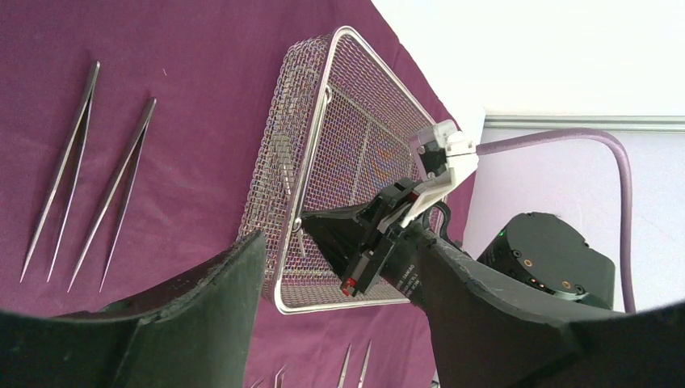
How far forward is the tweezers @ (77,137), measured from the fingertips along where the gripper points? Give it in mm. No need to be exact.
76
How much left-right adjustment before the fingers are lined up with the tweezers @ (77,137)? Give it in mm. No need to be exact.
158 left
